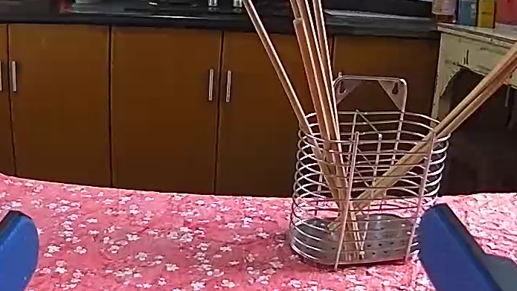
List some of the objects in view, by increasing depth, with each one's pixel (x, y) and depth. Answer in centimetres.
- wooden kitchen cabinet: [59, 78], 145.6 cm
- wooden kitchen cabinet: [164, 106], 149.6 cm

